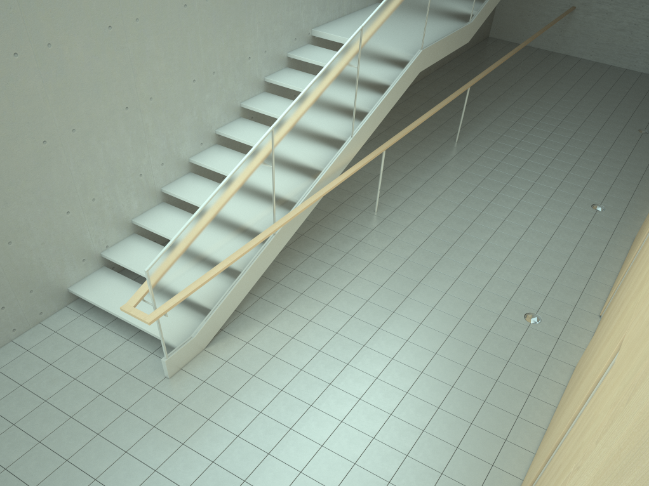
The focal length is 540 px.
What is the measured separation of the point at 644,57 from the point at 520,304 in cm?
926

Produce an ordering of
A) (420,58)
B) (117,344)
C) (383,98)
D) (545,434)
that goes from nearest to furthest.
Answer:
(545,434), (117,344), (383,98), (420,58)

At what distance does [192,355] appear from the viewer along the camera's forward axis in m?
5.04

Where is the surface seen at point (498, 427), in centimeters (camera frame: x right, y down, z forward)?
(156, 159, 455)

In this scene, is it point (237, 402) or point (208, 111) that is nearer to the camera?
point (237, 402)

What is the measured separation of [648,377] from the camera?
4.77 feet

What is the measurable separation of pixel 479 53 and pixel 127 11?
9549 millimetres

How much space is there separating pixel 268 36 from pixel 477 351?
4486 millimetres

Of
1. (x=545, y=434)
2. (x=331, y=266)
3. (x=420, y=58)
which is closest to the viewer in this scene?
(x=545, y=434)

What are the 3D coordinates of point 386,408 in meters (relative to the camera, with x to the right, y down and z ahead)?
(0.56, 1.45, 4.66)

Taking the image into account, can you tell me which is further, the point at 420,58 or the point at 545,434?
the point at 420,58

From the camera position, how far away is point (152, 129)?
6095 mm

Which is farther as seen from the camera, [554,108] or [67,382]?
[554,108]

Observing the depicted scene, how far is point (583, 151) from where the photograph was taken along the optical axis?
9510mm

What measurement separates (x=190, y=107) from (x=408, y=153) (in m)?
3.75

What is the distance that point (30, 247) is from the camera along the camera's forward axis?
5.13m

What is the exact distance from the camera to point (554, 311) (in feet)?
19.7

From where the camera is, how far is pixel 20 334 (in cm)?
522

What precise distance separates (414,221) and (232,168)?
2.42 metres

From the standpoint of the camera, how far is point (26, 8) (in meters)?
4.72

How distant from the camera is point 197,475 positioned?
3967 millimetres

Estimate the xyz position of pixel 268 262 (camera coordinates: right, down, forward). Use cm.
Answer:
(-58, 21, 576)

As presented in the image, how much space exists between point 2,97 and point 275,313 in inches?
112
